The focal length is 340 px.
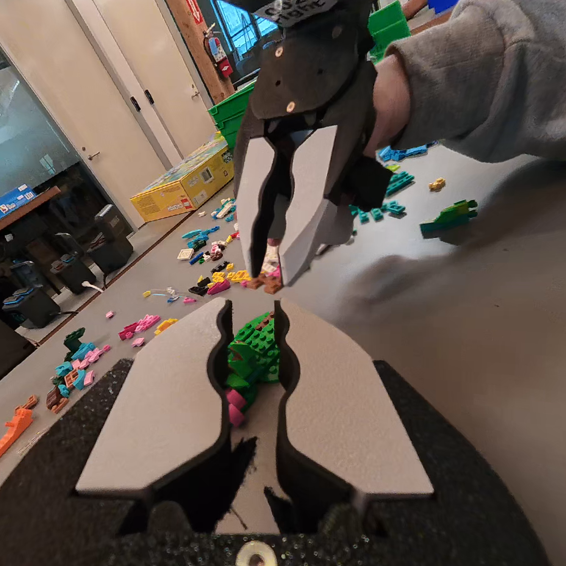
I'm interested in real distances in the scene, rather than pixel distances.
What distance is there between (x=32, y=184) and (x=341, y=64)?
4.223 meters

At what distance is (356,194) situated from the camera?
0.220m

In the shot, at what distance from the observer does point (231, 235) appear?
45.9cm

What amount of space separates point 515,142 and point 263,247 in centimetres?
19.6

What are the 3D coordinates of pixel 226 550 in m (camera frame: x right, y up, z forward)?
(-0.009, -0.040, 0.045)

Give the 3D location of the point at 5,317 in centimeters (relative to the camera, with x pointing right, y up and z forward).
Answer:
(-122.2, -15.5, 137.9)

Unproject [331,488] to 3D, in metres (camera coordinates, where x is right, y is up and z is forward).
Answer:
(0.009, -0.040, 0.062)

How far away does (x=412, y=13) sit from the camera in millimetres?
1781

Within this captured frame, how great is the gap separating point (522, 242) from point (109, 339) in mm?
389

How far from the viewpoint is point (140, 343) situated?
12.78 inches

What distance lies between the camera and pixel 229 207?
0.565 m

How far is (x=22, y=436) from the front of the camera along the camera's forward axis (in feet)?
0.919

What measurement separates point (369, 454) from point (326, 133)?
0.609ft

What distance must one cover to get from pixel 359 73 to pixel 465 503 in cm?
21.1

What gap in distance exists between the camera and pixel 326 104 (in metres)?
0.211

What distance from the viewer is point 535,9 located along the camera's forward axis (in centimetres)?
24.6

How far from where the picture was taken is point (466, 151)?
28.8 centimetres
